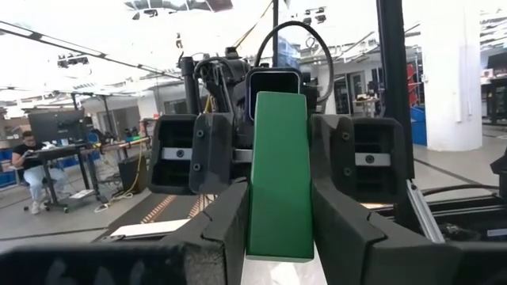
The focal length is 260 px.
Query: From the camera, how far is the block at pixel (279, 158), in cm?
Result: approximately 10.7 cm
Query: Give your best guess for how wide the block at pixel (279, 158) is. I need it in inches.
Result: approximately 0.9 in
